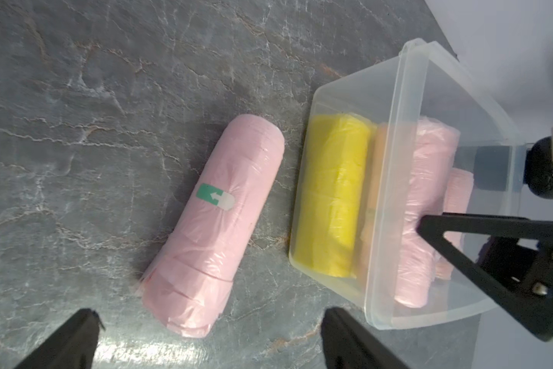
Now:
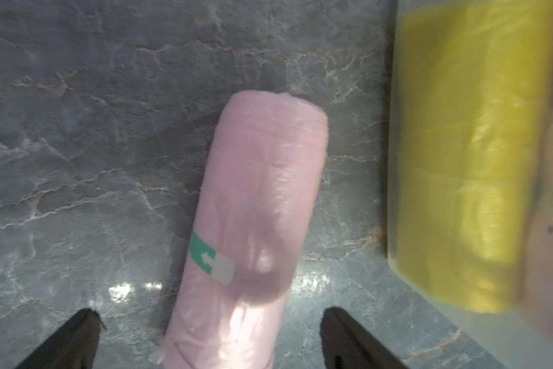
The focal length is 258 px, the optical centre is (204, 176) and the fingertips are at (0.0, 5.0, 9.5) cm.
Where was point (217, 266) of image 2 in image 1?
[222, 199]
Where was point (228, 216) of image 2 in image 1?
[236, 171]
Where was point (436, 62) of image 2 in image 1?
[325, 139]
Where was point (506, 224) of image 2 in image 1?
[349, 225]
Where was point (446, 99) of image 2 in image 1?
[328, 157]
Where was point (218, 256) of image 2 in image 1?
[225, 194]
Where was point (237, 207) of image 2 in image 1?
[243, 166]
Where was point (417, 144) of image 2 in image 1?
[313, 179]
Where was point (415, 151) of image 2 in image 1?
[311, 183]
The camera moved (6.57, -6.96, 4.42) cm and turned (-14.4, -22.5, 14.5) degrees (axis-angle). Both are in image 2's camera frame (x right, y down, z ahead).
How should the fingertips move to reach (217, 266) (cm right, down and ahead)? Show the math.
In image 1: (222, 199)
Lens distortion: small
Corrected for the turn = (222, 199) rotated by (14.4, 22.5, -14.5) degrees = (330, 112)
Parallax in y = 112 - 266 = -154 px
Pixels from centre = 112 - 176 = -64 px
Depth = (focal length * move down - pixels from centre * move ahead) / parallax = (258 * (-6.96) - (-64) * 4.42) / (-154) = (-1795.68 - (-282.88)) / (-154) = -1512.8 / (-154) = 9.8 cm
Right of the camera ~ 0.5 cm
Down from the camera ~ 3.2 cm
From the fingertips = (right, down, depth) - fingertips = (0.5, 3.2, 9.8) - (0.0, 5.0, 9.5) = (0.5, -1.8, 0.3) cm
Would the fingertips close on that exact spot? maybe
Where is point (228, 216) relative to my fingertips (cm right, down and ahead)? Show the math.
In image 1: (236, 171)
Lens distortion: small
Corrected for the turn = (236, 171) rotated by (14.4, 22.5, -14.5) degrees = (342, 75)
Parallax in y = 75 - 216 = -141 px
Pixels from centre = 75 - 176 = -101 px
Depth = (focal length * move down - pixels from centre * move ahead) / parallax = (258 * (-6.96) - (-101) * 4.42) / (-141) = (-1795.68 - (-446.42)) / (-141) = -1349.26 / (-141) = 9.6 cm
Right of the camera = (x - centre x) * depth / focal length = (228 - 204) * 9.6 / 258 = 0.9 cm
Down from the camera = (y - centre y) * depth / focal length = (216 - 176) * 9.6 / 258 = 1.5 cm
From the fingertips = (right, down, depth) - fingertips = (0.9, 1.5, 9.6) - (0.0, 5.0, 9.5) = (0.9, -3.5, 0.1) cm
Would the fingertips close on that exact spot? no
